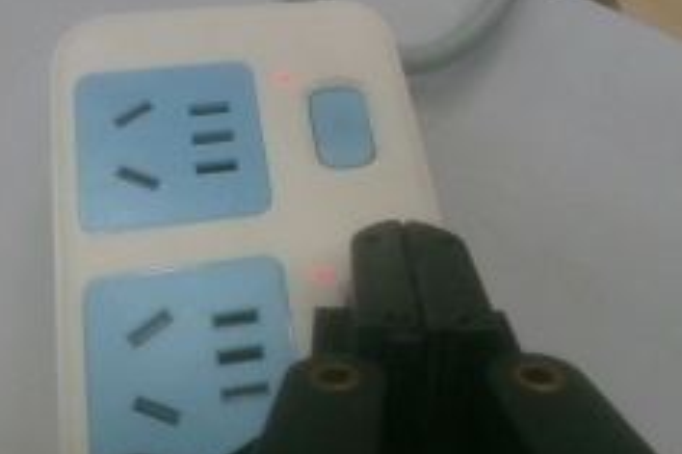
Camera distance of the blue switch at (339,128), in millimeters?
125 mm.
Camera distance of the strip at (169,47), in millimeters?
127 mm.
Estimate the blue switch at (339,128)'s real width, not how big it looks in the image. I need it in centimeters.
1.2 cm.
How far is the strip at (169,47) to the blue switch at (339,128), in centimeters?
3.9 cm.
